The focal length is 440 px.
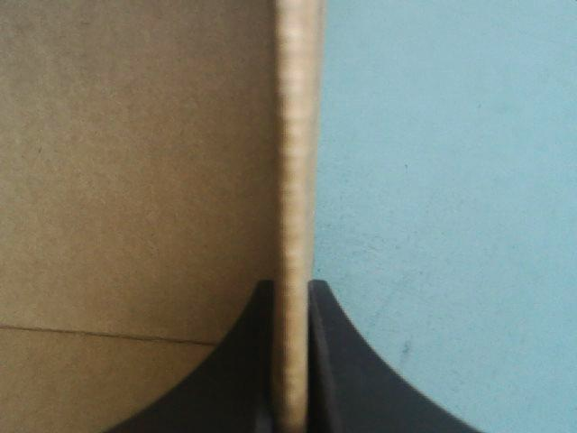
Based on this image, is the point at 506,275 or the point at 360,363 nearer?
the point at 360,363

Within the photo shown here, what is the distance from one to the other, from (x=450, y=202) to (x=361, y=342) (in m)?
0.311

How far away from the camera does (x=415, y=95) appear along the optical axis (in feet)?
1.292

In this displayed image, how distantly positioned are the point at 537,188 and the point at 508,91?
89 mm

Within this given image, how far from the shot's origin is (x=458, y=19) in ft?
1.354

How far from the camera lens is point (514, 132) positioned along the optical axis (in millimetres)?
388

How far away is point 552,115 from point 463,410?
0.258 meters

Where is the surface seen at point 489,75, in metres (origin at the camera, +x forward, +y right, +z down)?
(0.401, 0.181, -0.107)

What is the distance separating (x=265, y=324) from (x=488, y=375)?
0.312 meters

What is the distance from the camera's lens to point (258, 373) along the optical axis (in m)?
0.076

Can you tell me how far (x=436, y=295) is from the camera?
0.353 m

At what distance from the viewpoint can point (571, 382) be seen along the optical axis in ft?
1.118

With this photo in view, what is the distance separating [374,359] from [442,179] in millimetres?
317

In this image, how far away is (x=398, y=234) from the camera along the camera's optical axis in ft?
1.193

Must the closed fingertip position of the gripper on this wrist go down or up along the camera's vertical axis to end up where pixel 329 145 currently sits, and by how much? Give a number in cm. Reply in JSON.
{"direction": "up", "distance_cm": 7.5}

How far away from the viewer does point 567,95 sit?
0.398 meters

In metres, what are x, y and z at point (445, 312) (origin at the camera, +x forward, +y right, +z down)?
(0.350, 0.124, 0.091)

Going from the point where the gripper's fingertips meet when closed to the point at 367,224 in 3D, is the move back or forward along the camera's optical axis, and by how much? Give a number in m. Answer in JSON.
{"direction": "forward", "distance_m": 0.242}

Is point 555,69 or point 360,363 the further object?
point 555,69

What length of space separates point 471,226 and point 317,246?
0.418 ft

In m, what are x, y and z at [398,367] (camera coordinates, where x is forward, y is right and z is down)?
(0.339, 0.084, 0.130)

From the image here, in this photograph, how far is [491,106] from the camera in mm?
394

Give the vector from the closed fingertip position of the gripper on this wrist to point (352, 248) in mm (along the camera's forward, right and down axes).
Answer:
(237, 51, 11)

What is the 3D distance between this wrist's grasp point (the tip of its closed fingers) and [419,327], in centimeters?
25.6

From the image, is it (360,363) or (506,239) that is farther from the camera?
(506,239)
